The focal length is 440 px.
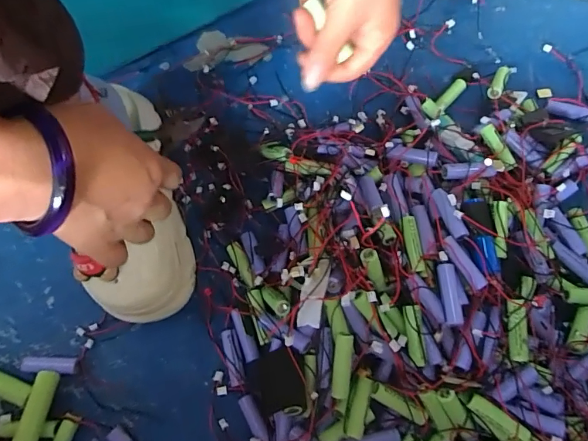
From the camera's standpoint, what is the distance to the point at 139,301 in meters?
0.38

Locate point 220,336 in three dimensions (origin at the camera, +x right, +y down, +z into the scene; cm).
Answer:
(-6.8, 10.8, 40.6)

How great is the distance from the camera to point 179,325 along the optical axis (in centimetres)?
42.0

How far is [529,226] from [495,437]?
0.600ft

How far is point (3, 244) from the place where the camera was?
0.45 m

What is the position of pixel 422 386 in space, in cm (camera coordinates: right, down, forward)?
(10.4, 13.4, 35.0)

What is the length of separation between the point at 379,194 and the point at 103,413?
12.47 inches

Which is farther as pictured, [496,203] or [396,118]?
[396,118]

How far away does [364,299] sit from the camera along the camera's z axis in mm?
354

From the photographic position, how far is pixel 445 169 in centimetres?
40.3

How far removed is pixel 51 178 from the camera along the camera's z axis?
0.23 meters

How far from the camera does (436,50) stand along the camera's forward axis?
0.52m

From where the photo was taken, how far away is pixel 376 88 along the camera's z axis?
0.49 meters

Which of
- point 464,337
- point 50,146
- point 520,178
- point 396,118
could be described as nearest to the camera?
point 50,146

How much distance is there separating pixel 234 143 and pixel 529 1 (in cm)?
41.4

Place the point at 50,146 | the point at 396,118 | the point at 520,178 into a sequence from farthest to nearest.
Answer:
1. the point at 396,118
2. the point at 520,178
3. the point at 50,146

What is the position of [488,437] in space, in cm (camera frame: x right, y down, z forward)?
(16.1, 18.0, 35.7)

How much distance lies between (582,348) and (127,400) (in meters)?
0.40

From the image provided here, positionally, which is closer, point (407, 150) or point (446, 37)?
point (407, 150)

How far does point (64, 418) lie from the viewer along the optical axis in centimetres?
38.4

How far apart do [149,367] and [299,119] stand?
29.6 cm

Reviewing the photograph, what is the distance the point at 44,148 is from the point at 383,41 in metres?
0.24

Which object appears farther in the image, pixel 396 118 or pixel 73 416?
pixel 396 118
